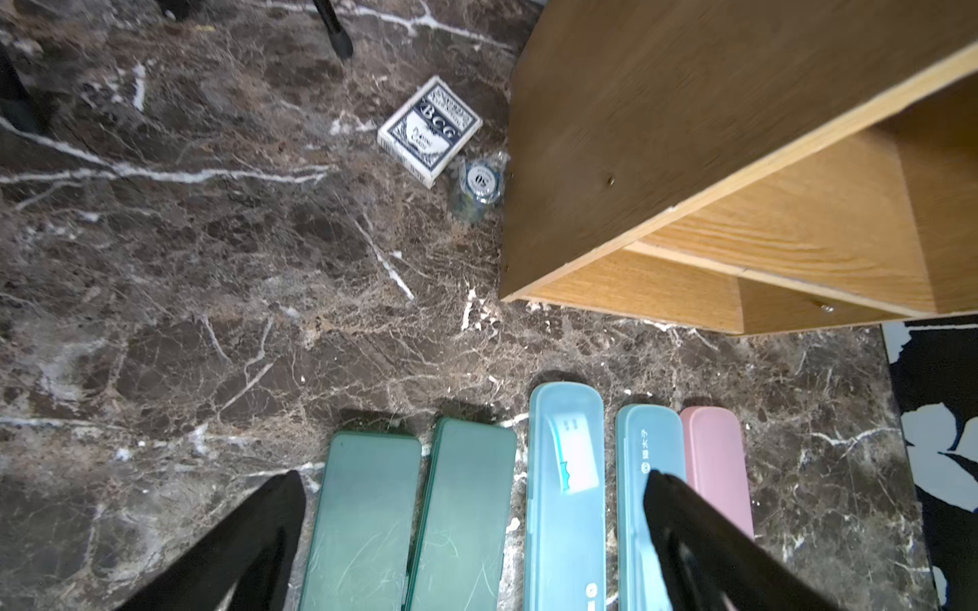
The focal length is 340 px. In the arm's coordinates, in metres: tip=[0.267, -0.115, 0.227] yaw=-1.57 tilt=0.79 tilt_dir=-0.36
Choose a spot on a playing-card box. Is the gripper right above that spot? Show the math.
Playing-card box: at (428, 131)
Spot straight below the gripper: (396, 424)
Error right in the image ≈ 0.013 m
Error up in the image ≈ 0.258 m
Image right, in the arm's axes = (cos(yaw), sin(yaw)) = (cos(-1.57), sin(-1.57)) = (0.001, -1.000)
Image up, in the arm's axes = (-sin(yaw), cos(yaw)) = (1.000, 0.001)
Move = error right × image right + error up × image up = 0.013 × (0.001, -1.000) + 0.258 × (1.000, 0.001) = (0.258, -0.013) m
New position = tip + move = (0.267, -0.115) + (0.258, -0.013) = (0.525, -0.128) m
Distance to move = √(0.258² + (-0.013)²) = 0.258 m
Lined up (within 0.02 m)? 0.258 ≥ 0.02, so no
